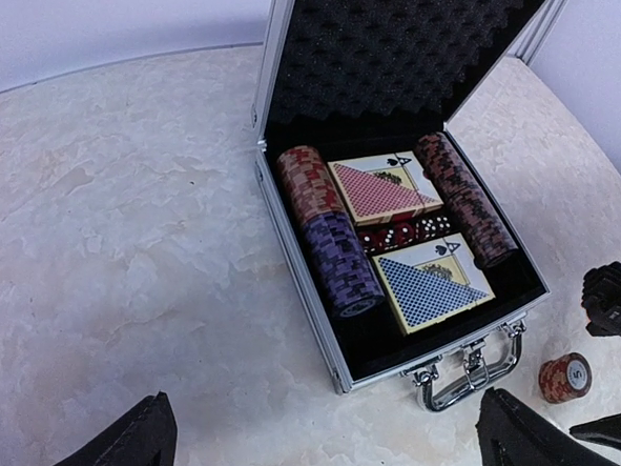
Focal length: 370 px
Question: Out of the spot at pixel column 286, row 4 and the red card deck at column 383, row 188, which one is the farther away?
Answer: red card deck at column 383, row 188

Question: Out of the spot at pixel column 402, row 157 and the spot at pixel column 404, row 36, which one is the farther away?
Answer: spot at pixel column 402, row 157

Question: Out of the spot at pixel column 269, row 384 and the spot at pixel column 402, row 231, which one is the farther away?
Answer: spot at pixel column 402, row 231

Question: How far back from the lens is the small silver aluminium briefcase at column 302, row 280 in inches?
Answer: 10.0

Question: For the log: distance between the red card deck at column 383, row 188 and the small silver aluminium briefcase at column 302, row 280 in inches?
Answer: 4.5

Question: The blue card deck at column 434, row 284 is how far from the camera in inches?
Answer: 10.6

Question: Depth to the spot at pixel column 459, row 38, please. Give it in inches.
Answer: 10.0

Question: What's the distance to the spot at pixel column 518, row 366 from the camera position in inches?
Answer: 10.6

